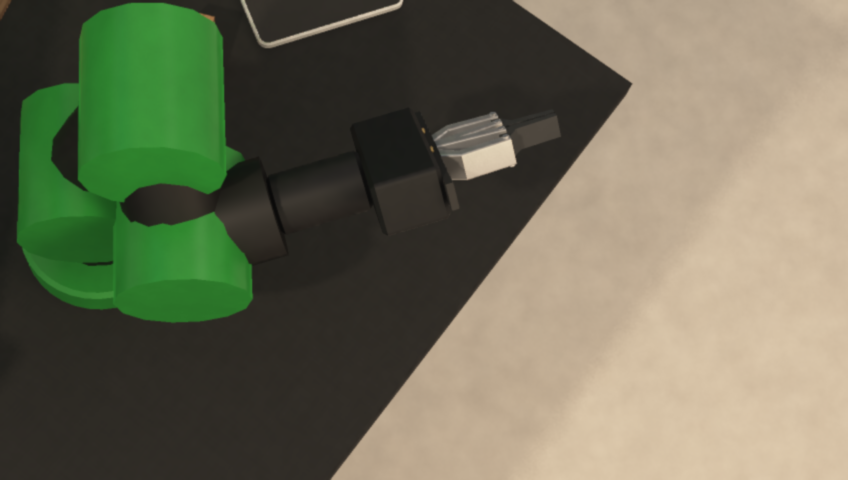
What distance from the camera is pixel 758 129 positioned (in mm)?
2359

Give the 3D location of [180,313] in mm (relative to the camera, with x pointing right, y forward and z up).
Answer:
(-181, 1024, -54)

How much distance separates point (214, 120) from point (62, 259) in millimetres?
218

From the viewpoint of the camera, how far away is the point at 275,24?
4.148 ft

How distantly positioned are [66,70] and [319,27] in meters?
0.230

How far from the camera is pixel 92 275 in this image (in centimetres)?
113.1

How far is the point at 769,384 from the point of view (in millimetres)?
2195

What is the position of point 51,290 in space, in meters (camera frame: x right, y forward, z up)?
(-0.308, 1.142, -0.042)

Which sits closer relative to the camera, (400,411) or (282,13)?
(282,13)

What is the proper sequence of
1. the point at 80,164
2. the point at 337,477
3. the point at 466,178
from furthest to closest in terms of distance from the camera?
1. the point at 337,477
2. the point at 466,178
3. the point at 80,164

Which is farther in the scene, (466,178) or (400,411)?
(400,411)

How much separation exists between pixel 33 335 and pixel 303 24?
0.371m

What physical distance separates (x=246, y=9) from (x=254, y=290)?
0.270 metres

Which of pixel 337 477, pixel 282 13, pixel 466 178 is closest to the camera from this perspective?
pixel 466 178

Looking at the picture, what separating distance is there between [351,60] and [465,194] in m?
0.166

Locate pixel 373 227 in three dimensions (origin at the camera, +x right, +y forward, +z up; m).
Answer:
(-0.044, 1.213, 0.011)

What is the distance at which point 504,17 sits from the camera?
4.282ft

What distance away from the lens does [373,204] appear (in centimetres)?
101.3

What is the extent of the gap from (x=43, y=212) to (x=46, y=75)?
0.890 ft

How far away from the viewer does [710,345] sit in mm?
2207

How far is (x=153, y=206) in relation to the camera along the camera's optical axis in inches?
37.79

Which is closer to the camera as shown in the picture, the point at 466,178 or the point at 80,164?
the point at 80,164

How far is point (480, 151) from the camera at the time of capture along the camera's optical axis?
1001mm
